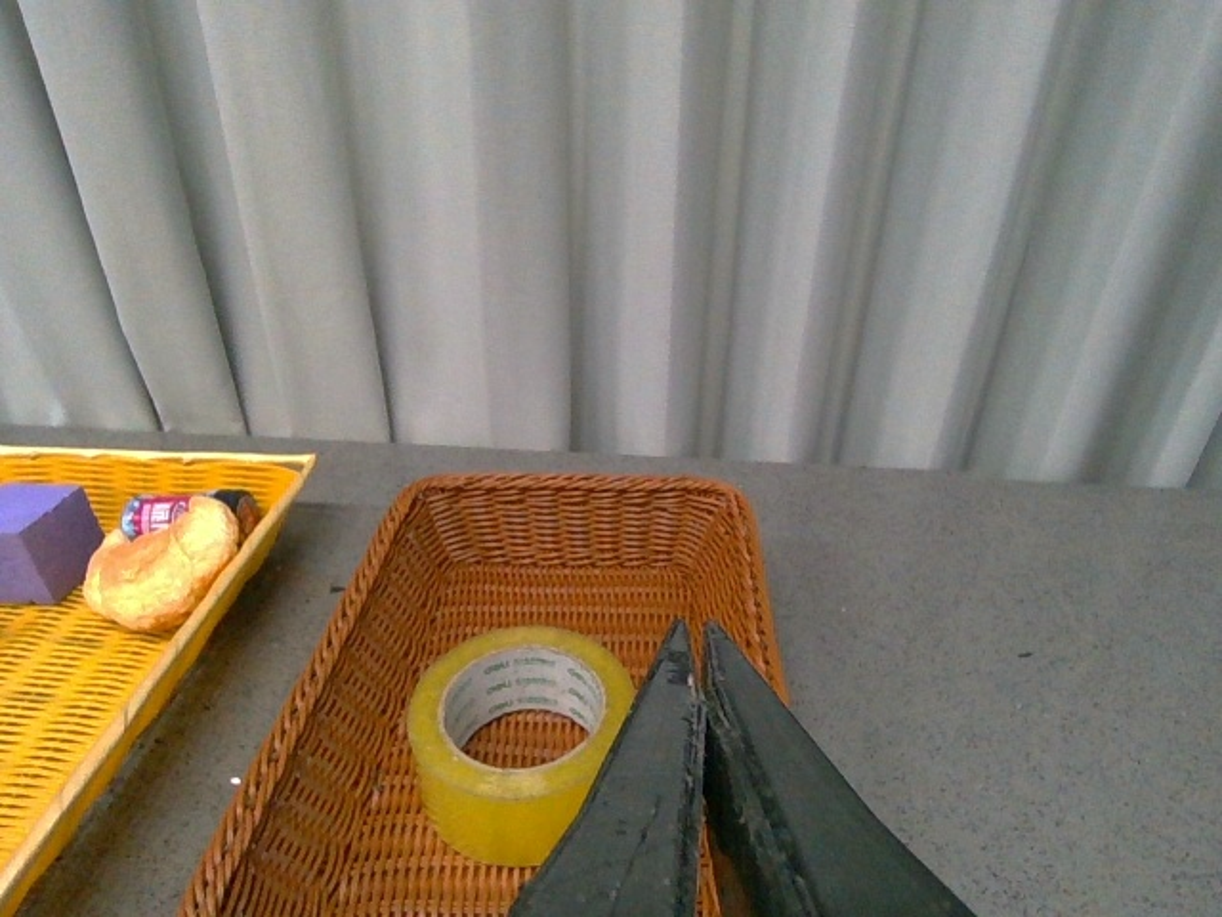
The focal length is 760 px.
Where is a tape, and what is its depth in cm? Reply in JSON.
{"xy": [503, 816], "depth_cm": 32.0}
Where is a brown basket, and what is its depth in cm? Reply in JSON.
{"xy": [596, 554], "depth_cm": 54.0}
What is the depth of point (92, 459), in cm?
57.7
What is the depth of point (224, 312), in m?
0.677
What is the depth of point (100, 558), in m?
0.477
